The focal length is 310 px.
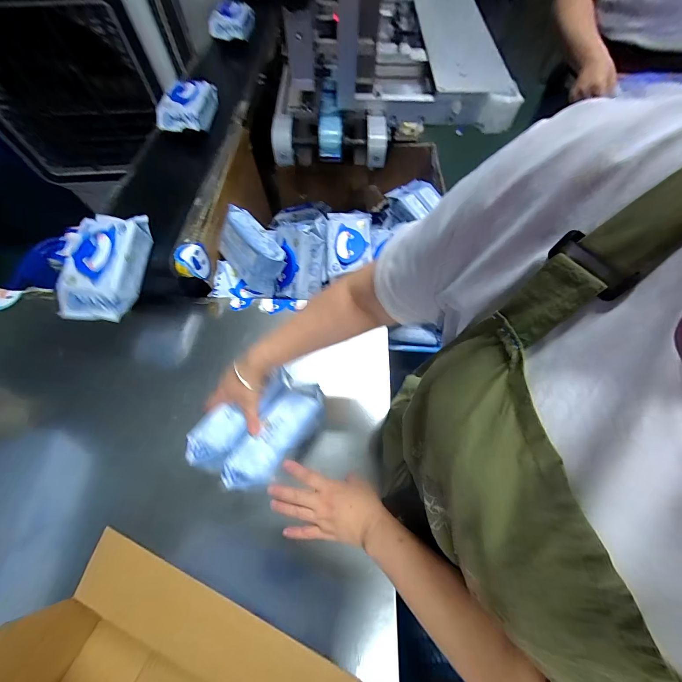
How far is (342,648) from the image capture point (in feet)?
1.878

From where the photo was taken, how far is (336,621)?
602 millimetres

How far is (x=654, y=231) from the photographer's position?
0.450 feet

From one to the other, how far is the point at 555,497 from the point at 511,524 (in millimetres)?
34

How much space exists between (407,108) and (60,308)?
0.864 meters

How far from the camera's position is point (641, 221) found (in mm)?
140

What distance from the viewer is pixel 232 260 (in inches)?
30.75

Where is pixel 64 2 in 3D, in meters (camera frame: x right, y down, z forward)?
(-0.960, -1.176, 1.072)

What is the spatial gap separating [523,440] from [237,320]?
2.128 ft

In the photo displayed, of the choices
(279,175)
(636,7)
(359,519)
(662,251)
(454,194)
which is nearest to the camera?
(662,251)

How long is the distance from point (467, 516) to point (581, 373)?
0.123 meters

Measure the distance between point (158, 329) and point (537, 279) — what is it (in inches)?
34.50

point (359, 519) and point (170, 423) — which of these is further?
point (170, 423)

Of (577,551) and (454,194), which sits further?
(454,194)

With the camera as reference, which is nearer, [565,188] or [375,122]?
[565,188]

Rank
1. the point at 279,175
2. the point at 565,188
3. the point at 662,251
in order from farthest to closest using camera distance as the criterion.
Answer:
1. the point at 279,175
2. the point at 565,188
3. the point at 662,251

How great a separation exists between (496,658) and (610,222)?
14.04 inches

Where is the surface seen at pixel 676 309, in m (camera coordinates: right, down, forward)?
(0.148, -0.014, 0.136)

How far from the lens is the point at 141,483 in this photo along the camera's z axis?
61.1 centimetres

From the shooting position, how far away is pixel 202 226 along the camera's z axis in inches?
28.64

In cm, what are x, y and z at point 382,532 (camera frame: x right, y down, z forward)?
(5.0, 22.9, 37.0)

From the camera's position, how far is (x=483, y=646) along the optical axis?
0.915ft

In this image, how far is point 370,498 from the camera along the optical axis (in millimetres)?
409
